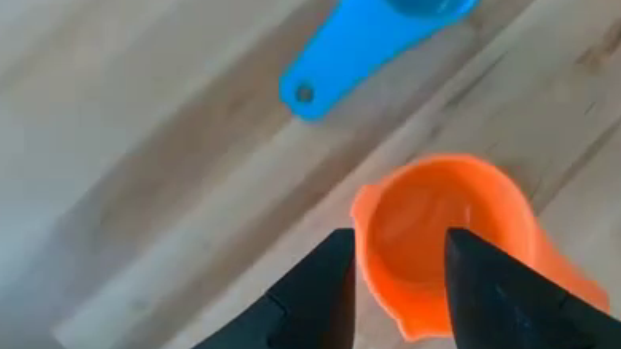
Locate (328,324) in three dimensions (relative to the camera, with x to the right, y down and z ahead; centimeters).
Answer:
(0.2, 1.9, 6.7)

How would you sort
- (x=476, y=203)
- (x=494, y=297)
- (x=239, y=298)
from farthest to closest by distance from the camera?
(x=239, y=298), (x=476, y=203), (x=494, y=297)

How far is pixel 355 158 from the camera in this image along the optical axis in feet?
0.947

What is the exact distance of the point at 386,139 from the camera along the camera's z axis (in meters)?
0.290

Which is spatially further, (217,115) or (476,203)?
(217,115)

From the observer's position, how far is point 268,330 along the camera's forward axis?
0.065m

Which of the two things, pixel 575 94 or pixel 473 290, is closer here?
pixel 473 290

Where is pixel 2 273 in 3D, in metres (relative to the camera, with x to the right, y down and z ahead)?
(-0.154, 0.049, 0.273)

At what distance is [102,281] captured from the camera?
0.277 metres

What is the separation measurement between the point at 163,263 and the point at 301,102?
0.112 meters

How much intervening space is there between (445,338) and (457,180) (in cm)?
9.7

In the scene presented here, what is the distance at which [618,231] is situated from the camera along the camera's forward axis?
0.301 meters

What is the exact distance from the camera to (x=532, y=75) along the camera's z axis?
29.8 cm

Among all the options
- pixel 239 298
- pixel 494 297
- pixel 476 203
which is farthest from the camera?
pixel 239 298

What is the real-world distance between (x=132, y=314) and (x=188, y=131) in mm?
100

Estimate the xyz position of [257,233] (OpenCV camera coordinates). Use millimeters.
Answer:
(-28, 32, 284)

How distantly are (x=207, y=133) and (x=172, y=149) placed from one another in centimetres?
2.0

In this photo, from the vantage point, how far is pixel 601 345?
0.058 m

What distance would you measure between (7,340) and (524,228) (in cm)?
26.1

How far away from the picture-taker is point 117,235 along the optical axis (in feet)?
0.912

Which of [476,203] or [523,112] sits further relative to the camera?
[523,112]

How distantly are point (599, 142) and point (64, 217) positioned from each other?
0.307m

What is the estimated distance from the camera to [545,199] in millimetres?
298
